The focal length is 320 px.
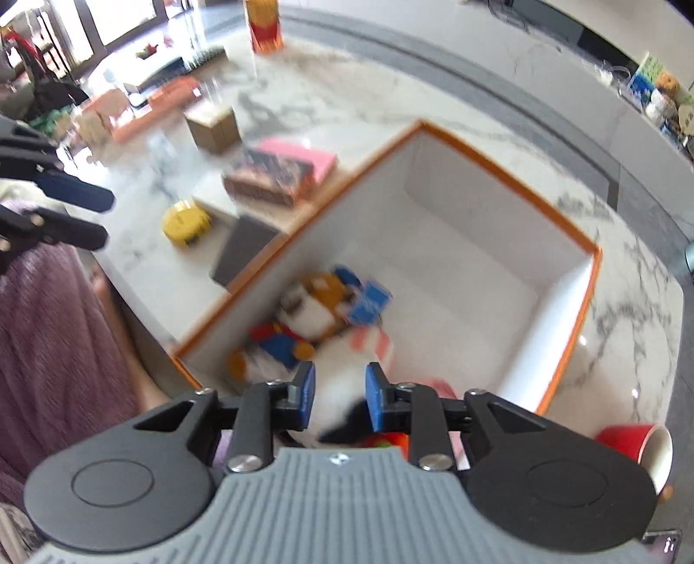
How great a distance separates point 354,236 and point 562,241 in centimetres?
22.3

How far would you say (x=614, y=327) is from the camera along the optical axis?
13.00 inches

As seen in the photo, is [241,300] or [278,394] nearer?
[278,394]

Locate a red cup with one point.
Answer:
(629,443)

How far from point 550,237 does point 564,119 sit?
1509 millimetres

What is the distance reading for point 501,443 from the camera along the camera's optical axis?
61 millimetres

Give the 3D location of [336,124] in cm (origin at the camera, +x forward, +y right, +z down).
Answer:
(43.9, -1.2, -25.8)

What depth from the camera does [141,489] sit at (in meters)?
0.04

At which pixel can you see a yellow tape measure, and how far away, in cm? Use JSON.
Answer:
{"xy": [187, 224], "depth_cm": 34.3}

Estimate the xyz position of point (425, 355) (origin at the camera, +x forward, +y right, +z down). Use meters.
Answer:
(0.310, 0.079, 0.059)

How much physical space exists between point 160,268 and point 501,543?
404 mm

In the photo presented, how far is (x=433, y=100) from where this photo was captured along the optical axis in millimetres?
477

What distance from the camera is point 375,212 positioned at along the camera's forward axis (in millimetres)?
358

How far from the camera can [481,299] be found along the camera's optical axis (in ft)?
1.09

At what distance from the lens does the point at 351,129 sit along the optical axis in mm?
436

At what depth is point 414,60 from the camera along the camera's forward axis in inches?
49.32

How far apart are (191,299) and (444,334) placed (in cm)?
27.4

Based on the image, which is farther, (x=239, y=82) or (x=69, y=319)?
(x=239, y=82)

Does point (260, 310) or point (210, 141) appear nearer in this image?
point (260, 310)
